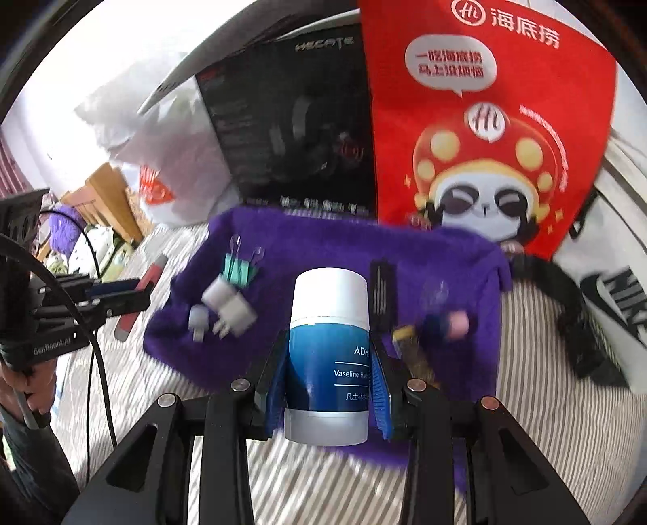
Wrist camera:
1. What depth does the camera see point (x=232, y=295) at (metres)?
0.254 m
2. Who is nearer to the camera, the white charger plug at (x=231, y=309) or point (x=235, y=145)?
the white charger plug at (x=231, y=309)
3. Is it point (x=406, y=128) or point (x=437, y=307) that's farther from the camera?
point (x=437, y=307)
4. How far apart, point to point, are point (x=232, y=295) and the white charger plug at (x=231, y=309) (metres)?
0.030 m
